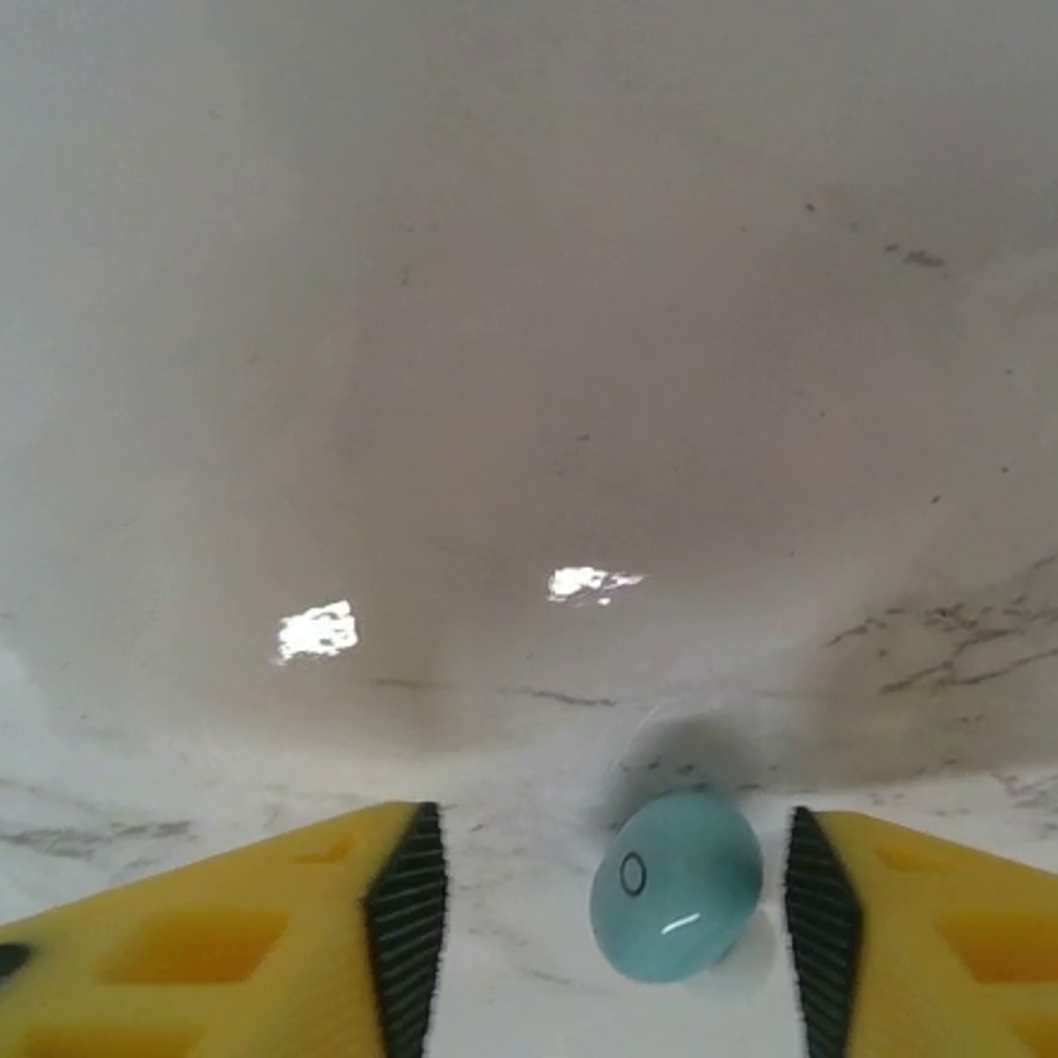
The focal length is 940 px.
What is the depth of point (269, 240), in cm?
7.6
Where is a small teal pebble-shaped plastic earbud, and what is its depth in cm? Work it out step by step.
Pixel: (678, 877)
Edges: (625, 975), (728, 803)
Size in the image = √((728 − 625)² + (975 − 803)²) = 200 px
Actual size ≈ 2.0 cm
Depth = focal length × actual size ÷ size in the image = 940 × 2.0 ÷ 200 = 9.4 cm
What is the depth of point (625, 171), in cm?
7.1
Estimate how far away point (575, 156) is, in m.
0.071
